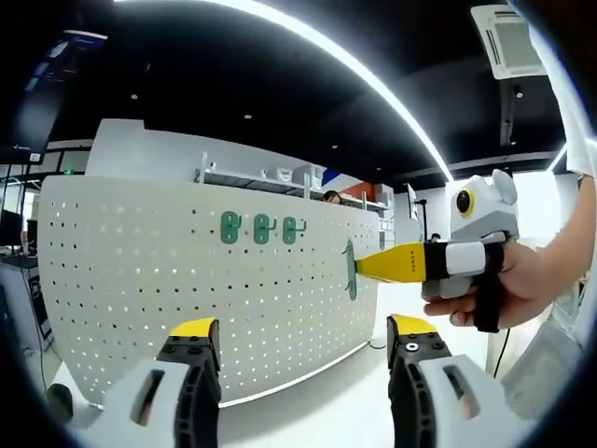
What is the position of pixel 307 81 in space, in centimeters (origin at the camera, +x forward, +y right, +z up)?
(185.1, 7.4, 171.1)

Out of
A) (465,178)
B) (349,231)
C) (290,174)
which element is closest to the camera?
(349,231)

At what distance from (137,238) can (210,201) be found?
11.2cm

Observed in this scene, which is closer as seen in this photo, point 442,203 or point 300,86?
point 300,86

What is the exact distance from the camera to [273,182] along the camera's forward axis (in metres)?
2.62

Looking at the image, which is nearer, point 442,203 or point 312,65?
point 312,65

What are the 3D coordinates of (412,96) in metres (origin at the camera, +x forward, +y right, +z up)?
(1.971, 1.559, 1.832)

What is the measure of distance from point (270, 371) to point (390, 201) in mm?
5199

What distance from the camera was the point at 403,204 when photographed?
499.4cm

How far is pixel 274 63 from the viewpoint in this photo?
153.4cm

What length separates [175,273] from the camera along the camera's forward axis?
8.33 inches

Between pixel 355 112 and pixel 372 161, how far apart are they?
1.59 metres

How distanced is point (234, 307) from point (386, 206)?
4782 millimetres

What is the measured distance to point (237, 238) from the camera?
0.27 metres

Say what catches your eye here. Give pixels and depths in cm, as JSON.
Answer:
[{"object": "white pegboard", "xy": [187, 271], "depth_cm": 22.0}]

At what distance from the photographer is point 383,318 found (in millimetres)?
635

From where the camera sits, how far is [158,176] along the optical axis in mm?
2056

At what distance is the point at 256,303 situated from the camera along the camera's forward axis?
0.918 ft
